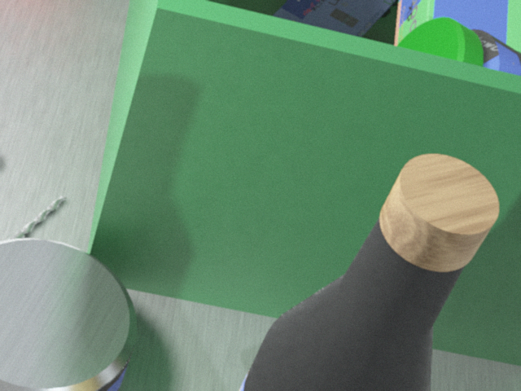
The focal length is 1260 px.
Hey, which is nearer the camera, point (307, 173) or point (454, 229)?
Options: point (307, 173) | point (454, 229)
point (454, 229)
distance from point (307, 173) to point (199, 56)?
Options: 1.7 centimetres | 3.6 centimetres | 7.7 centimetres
7.7 centimetres
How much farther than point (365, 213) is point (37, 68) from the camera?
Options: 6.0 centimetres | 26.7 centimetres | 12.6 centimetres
12.6 centimetres
